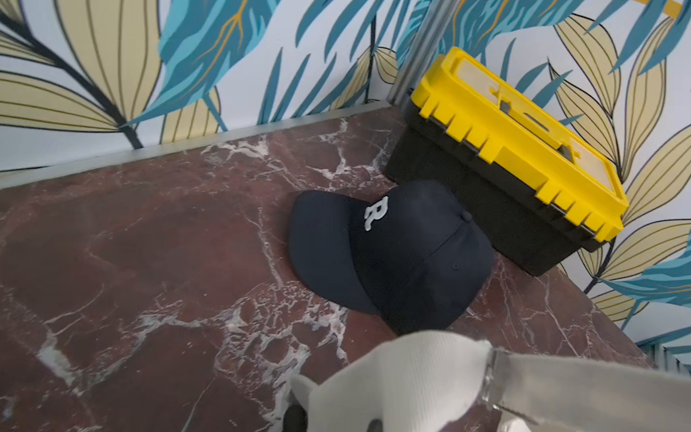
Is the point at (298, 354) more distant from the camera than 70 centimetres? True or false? false
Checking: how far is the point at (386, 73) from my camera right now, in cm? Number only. 71.5
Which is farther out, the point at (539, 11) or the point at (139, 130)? point at (539, 11)
